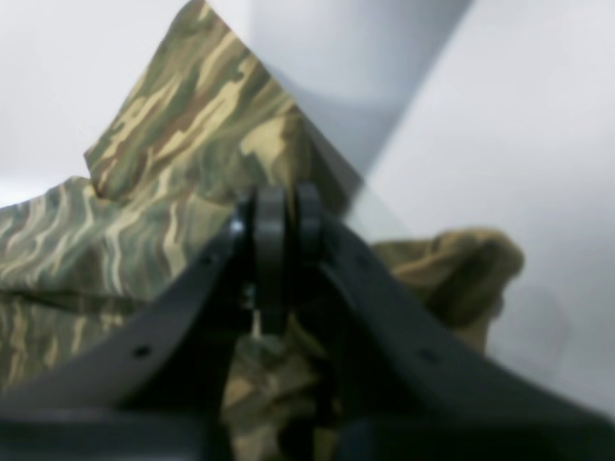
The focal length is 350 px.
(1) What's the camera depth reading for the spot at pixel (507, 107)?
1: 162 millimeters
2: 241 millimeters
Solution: 1
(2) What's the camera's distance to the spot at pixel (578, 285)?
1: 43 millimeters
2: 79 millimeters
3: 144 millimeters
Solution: 3
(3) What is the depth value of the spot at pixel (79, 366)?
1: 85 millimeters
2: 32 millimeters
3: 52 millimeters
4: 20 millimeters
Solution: 3
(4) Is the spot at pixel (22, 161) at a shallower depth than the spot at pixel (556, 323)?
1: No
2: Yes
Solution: 1
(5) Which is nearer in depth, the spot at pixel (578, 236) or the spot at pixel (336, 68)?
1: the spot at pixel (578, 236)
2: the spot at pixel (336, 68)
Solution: 1
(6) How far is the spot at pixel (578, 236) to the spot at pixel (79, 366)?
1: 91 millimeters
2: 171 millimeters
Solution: 2
